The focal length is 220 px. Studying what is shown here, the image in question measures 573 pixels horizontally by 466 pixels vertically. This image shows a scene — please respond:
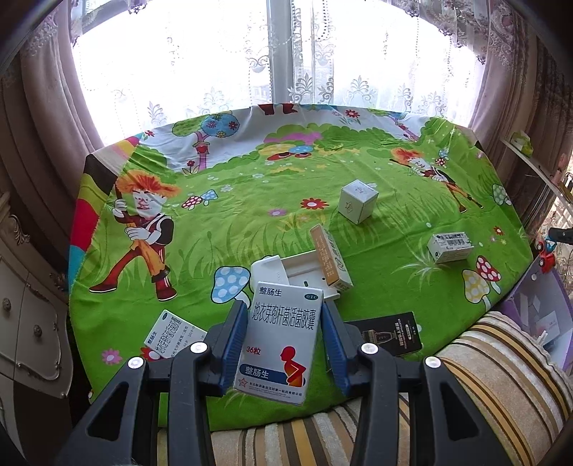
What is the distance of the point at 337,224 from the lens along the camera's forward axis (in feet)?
0.989

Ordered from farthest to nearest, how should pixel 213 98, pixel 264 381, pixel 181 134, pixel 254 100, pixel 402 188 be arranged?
pixel 254 100
pixel 213 98
pixel 181 134
pixel 402 188
pixel 264 381

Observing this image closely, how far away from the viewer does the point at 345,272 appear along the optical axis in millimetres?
228

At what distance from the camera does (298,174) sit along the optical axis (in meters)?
0.391

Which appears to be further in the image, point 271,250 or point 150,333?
point 271,250

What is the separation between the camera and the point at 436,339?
187mm

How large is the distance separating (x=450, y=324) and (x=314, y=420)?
0.615 ft

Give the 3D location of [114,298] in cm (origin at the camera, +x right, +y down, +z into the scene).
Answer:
(-19.5, 5.8, 19.7)

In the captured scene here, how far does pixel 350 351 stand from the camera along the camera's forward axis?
7.4 centimetres

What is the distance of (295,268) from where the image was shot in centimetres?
24.8

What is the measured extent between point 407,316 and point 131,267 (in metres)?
0.319

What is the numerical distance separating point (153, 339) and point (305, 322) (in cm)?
13.9

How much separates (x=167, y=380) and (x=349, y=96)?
785 mm

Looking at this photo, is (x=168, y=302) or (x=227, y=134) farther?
(x=227, y=134)

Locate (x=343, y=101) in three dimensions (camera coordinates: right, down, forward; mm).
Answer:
(195, -470, 579)

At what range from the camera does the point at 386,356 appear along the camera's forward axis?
6.8cm

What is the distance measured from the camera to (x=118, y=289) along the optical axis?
0.680 ft

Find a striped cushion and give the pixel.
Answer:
(501, 373)

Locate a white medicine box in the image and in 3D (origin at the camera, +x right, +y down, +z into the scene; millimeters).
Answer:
[281, 340], at (0, 50, 111)
